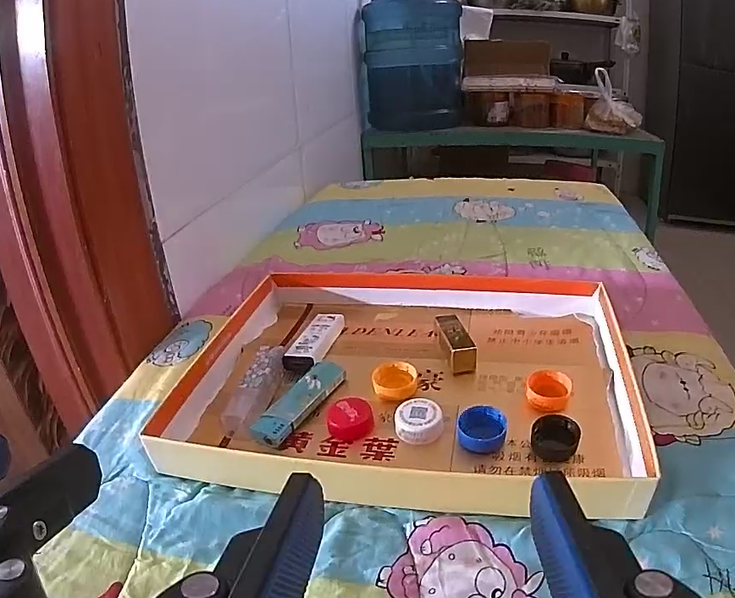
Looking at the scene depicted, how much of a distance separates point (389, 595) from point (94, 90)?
1.375 ft

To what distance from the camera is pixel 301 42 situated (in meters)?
0.839

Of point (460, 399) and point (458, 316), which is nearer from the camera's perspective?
point (460, 399)

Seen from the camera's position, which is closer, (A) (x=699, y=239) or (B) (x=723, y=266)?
(B) (x=723, y=266)

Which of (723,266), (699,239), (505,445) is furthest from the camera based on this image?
(699,239)

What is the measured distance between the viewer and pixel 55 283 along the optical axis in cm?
40.1

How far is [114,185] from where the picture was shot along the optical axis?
406mm

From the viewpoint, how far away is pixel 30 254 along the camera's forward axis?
0.386m

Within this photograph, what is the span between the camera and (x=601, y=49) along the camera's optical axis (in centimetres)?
218.4

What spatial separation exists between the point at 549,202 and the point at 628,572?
28.46 inches

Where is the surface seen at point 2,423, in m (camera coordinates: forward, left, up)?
(0.544, 0.485, -0.144)

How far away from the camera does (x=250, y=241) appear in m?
0.681

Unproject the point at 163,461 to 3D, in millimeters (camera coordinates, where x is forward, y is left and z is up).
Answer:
(296, 130, -97)

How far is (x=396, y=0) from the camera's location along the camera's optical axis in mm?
1207

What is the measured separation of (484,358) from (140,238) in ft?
1.056

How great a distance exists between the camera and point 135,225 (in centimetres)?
43.6

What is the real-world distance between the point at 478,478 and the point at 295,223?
550 millimetres

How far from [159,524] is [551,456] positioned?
0.236 meters

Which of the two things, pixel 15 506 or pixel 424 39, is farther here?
pixel 424 39

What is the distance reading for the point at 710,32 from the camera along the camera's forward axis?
65.73 inches

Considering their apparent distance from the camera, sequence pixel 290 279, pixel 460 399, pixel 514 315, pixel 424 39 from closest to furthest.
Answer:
pixel 460 399, pixel 514 315, pixel 290 279, pixel 424 39

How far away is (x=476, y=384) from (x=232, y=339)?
0.197 m

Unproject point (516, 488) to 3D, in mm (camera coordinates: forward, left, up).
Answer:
(239, -73, -94)
